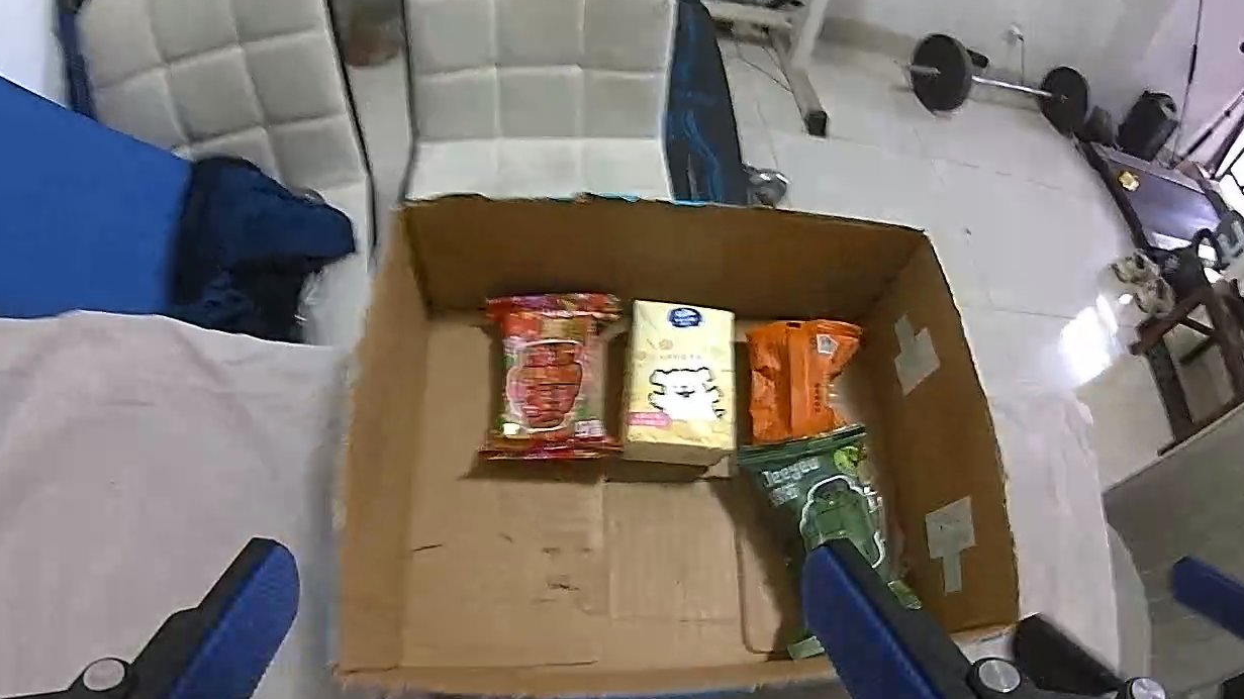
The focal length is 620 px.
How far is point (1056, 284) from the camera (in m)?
1.409
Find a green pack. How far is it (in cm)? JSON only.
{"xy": [832, 514], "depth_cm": 32.6}
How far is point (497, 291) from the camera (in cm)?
40.6
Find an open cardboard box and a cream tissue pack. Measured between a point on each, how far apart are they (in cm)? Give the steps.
Open cardboard box: at (382, 403), depth ≈ 32.0 cm
Cream tissue pack: at (680, 383), depth ≈ 36.0 cm
Offset in the image plane ≈ 16.5 cm
Depth offset = 36.0 - 32.0 = 4.0 cm
Total distance = √(offset in the image plane² + depth offset²) = √(16.5² + 4.0²) = 17.0 cm
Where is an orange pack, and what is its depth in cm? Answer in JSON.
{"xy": [801, 378], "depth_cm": 36.6}
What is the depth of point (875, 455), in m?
0.385
